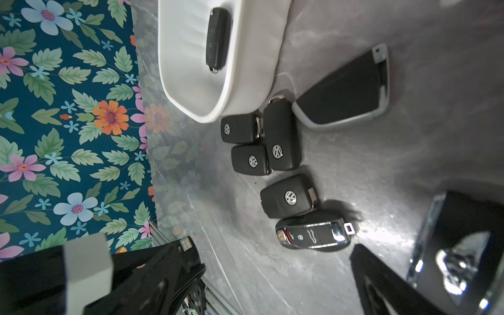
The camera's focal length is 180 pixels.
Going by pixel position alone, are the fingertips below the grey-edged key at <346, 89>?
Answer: yes
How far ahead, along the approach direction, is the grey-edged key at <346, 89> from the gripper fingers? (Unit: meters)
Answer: 0.066 meters
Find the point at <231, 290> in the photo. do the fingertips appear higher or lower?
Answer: higher
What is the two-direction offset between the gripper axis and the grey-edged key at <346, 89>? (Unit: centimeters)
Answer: 6.0 centimeters right; 7.0 centimeters up
